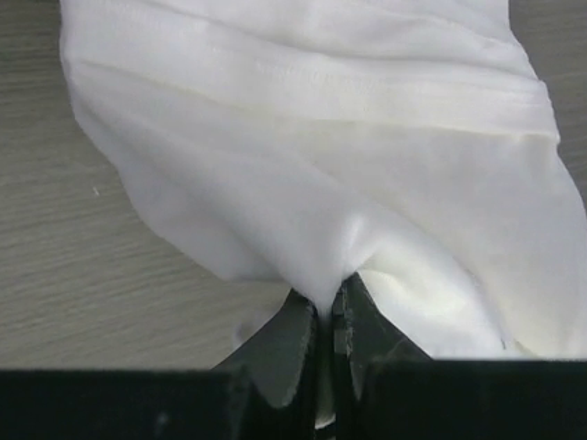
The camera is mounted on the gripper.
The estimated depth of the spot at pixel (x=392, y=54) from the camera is 9.0 in.
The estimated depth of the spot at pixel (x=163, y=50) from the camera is 7.9 in.
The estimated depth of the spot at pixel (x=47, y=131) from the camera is 9.0 in.
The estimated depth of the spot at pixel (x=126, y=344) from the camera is 11.2 in.
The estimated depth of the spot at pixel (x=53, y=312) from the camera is 10.3 in.
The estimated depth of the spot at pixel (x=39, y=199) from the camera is 9.3 in.
